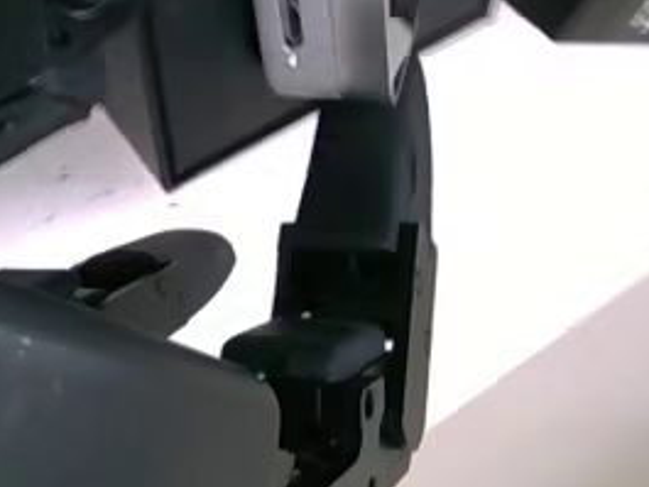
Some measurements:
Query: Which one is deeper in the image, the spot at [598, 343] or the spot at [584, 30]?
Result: My answer is the spot at [598, 343].
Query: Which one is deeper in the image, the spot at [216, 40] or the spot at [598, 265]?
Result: My answer is the spot at [598, 265].
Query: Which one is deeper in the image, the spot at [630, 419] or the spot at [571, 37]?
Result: My answer is the spot at [630, 419].
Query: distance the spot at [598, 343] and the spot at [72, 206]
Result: Just about 99.7 cm.
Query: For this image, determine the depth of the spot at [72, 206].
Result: I'd say 22.8 cm.
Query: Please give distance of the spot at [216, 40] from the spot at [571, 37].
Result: Best guess: 13.7 cm.
